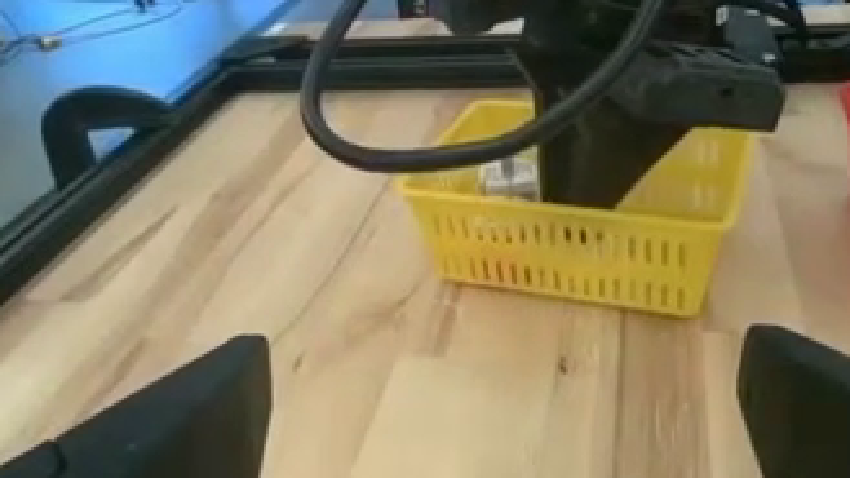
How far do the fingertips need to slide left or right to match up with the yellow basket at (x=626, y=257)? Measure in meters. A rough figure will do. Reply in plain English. The arm's lateral step to align the jaws with the yellow basket at (x=626, y=257) is 0.07 meters right.
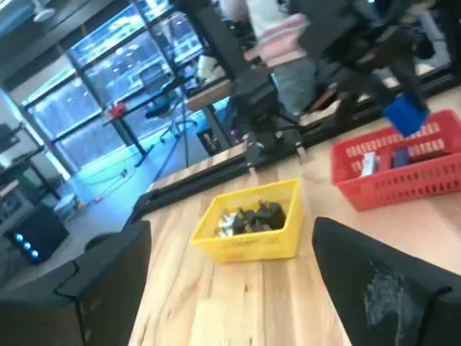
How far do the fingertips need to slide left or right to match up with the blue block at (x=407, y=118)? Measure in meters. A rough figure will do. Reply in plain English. The arm's lateral step to align the jaws with the blue block at (x=407, y=118) is 0.19 meters right.
